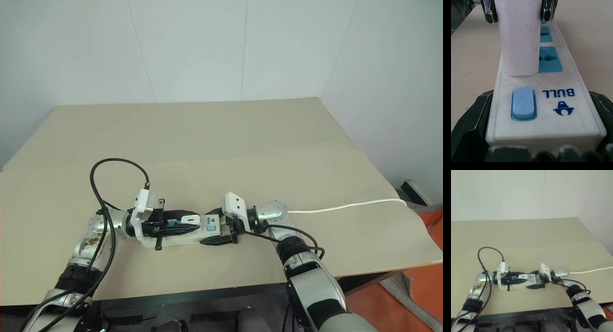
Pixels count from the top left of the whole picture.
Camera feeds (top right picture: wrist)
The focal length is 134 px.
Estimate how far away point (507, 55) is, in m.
0.082
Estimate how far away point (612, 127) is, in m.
0.062
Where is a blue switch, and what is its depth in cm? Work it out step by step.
Location: (523, 103)
Opposite edges: (511, 103), (534, 103)
Size in pixels = 534 − 511 = 23 px
Physical size ≈ 1.2 cm
Distance from the camera = focal length × physical size ÷ size in pixels = 134 × 1.2 ÷ 23 = 7.0 cm
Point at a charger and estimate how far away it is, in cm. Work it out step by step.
Location: (519, 37)
Opposite edges: (500, 38), (539, 38)
Size in pixels = 539 − 500 = 39 px
Physical size ≈ 2.3 cm
Distance from the camera = focal length × physical size ÷ size in pixels = 134 × 2.3 ÷ 39 = 7.9 cm
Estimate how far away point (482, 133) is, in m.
0.063
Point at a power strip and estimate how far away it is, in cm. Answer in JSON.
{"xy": [566, 101], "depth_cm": 7.3}
